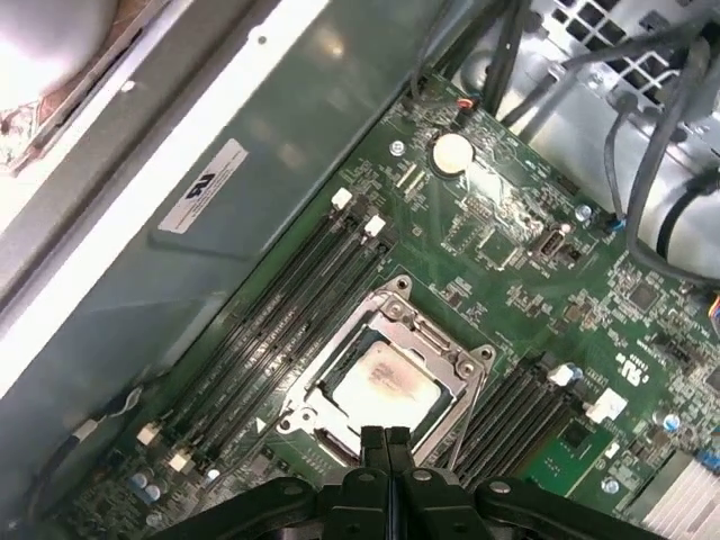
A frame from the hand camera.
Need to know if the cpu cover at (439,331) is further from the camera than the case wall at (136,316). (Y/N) Y
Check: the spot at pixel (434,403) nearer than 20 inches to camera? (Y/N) Y
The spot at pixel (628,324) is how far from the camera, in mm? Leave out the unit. 228
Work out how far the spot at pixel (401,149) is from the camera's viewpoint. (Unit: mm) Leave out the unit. 227
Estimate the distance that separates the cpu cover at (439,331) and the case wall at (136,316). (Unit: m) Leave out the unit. 0.138
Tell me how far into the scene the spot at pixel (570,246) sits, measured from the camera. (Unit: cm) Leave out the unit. 22.2
